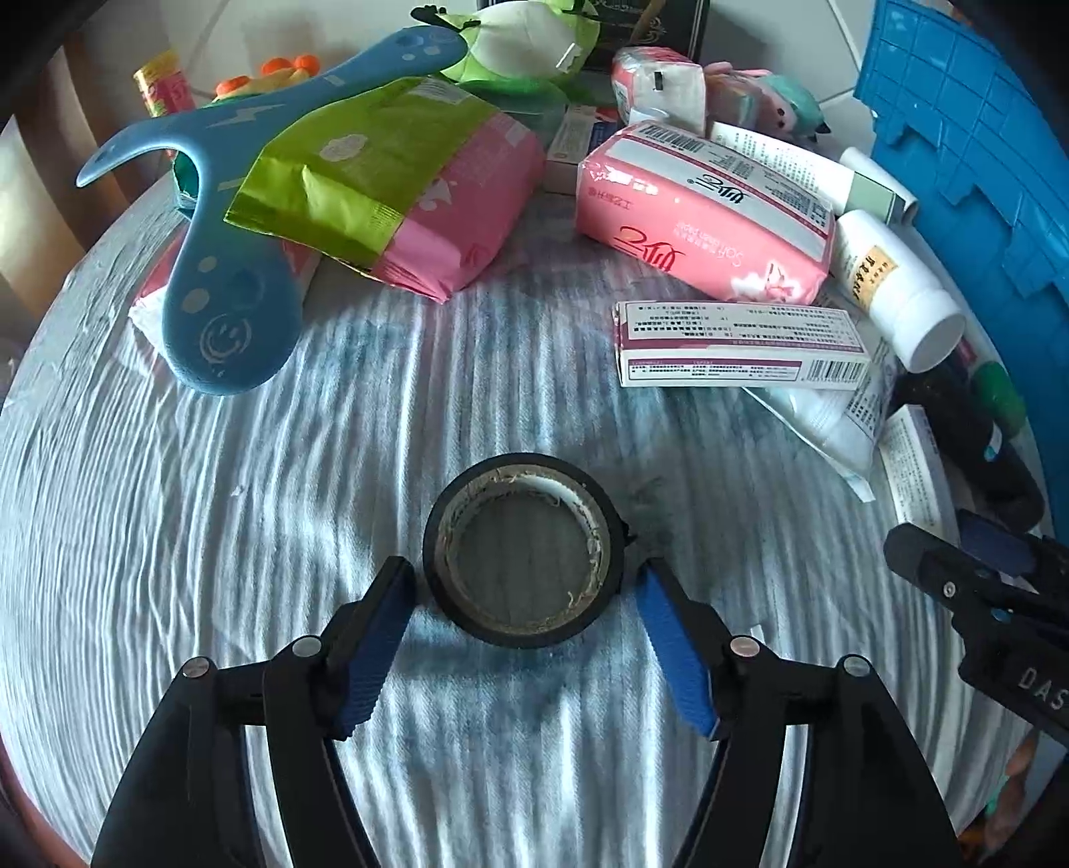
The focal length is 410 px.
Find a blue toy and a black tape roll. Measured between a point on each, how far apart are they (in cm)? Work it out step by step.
Blue toy: pixel (232, 306), depth ≈ 10.2 cm
Black tape roll: pixel (562, 483), depth ≈ 11.8 cm
Offset across the image ≈ 12.1 cm
Depth offset = 11.8 - 10.2 = 1.6 cm
Distance = sqrt(offset across the image^2 + depth offset^2) = sqrt(12.1^2 + 1.6^2) = 12.2 cm
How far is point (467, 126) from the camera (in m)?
0.141
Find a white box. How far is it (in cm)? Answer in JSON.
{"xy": [666, 342], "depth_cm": 13.0}
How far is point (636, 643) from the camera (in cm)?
11.2
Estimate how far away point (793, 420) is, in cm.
13.2
